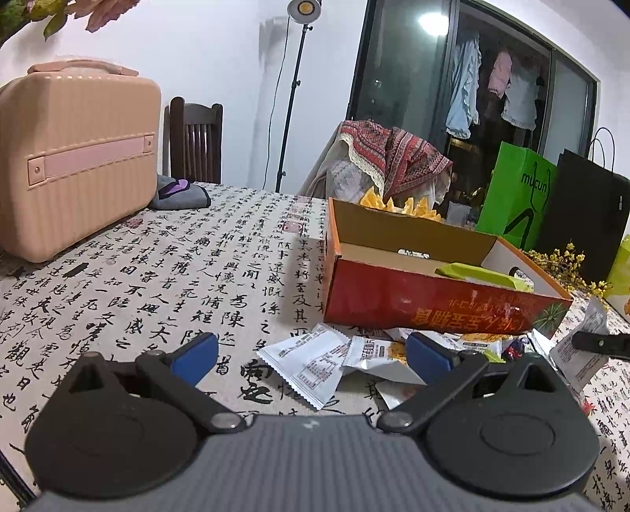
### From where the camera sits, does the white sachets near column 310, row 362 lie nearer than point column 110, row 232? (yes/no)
yes

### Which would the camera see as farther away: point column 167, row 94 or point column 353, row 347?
point column 167, row 94

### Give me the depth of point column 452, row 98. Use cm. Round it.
~221 cm

